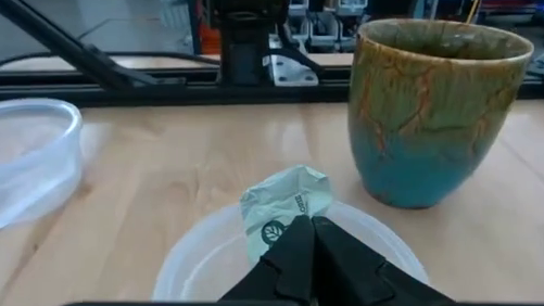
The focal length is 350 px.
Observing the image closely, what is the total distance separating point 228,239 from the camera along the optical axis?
159 mm

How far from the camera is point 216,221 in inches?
6.32

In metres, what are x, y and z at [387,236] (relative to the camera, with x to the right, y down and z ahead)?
(0.053, 0.038, 0.158)

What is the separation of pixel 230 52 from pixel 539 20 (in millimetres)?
4450

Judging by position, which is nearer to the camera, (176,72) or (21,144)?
(21,144)

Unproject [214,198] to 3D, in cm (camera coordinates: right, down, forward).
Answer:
(-4.3, 3.4, 26.0)

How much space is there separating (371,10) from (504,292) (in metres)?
1.922

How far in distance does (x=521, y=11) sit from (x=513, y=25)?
15.0 centimetres

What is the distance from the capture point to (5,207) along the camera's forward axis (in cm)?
22.6

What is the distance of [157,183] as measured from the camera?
0.276 m

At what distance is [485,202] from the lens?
25.4 cm

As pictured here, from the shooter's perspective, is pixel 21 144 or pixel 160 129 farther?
pixel 160 129

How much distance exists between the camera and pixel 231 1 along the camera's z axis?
0.347 m

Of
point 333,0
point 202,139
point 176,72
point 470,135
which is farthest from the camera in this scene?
point 333,0

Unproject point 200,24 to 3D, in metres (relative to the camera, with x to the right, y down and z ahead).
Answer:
(-0.453, -0.811, 2.256)

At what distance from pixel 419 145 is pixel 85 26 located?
391.5cm

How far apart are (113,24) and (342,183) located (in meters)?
3.819

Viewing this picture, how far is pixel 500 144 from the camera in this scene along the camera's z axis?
12.72 inches

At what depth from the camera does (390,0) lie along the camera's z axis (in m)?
2.082

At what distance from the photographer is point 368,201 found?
256 mm

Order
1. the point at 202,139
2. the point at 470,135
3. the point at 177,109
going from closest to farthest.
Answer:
the point at 470,135, the point at 202,139, the point at 177,109

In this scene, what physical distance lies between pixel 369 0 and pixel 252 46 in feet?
5.538

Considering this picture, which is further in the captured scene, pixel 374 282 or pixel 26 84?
pixel 26 84
